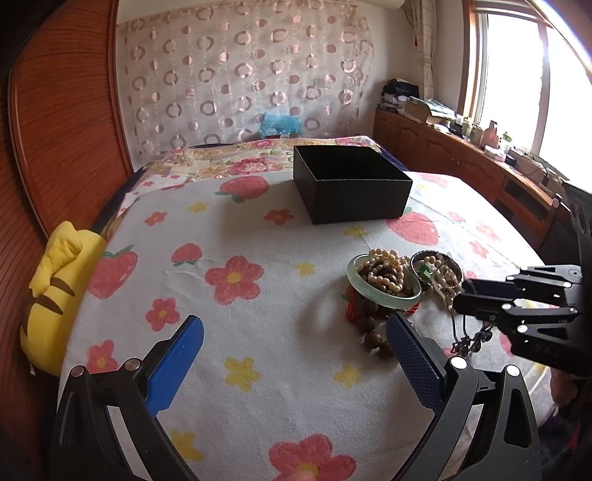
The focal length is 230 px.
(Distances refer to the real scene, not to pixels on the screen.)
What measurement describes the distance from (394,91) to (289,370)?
92.91 inches

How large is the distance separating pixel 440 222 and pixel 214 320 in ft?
1.038

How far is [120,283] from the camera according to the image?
7.53 inches

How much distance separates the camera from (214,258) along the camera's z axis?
224 millimetres

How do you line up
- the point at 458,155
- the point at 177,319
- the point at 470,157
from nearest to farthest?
the point at 177,319 → the point at 470,157 → the point at 458,155

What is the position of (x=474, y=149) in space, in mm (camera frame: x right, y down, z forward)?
(1132, -646, 997)

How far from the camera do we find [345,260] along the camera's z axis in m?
0.225

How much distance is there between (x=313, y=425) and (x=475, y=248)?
0.293 m

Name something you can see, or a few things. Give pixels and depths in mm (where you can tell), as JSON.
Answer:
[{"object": "patterned curtain", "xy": [241, 81], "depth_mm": 1522}, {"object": "wooden headboard", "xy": [62, 122]}, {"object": "box", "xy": [352, 184], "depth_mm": 235}, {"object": "yellow plush pillow", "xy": [55, 289]}]

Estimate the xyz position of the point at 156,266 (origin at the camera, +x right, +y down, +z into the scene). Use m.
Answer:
(-0.149, 0.016, 0.211)

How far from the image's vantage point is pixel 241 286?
0.199m

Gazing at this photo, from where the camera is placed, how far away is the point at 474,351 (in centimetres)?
13.8

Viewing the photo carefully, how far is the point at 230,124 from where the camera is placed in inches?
69.79

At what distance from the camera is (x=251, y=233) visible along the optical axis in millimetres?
253

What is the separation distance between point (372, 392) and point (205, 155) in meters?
1.386

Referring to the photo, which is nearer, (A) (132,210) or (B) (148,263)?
(B) (148,263)

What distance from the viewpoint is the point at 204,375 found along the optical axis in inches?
5.39

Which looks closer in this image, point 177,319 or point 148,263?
point 177,319
